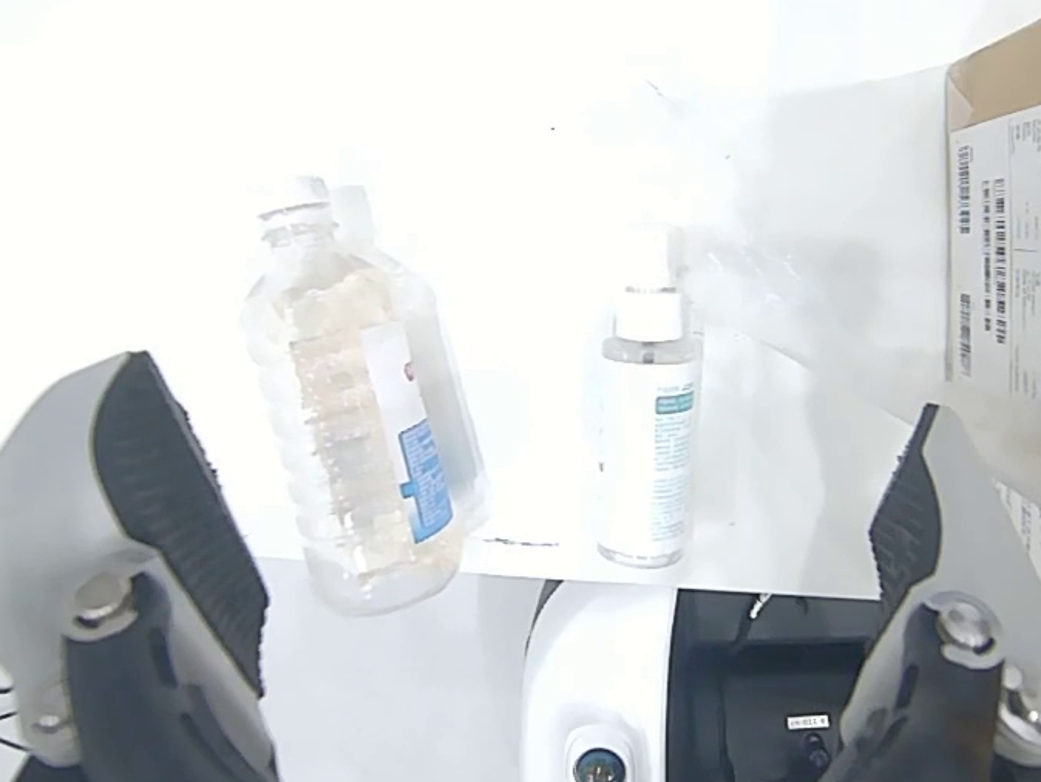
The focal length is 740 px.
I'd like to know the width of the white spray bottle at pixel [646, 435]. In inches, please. The width of the white spray bottle at pixel [646, 435] is 1.6 inches.
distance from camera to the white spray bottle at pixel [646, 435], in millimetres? Relative to the camera, the white spray bottle at pixel [646, 435] sits at a depth of 298 millimetres.
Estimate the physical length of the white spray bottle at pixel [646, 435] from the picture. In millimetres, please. Tip to tip, the white spray bottle at pixel [646, 435] measures about 130 millimetres.
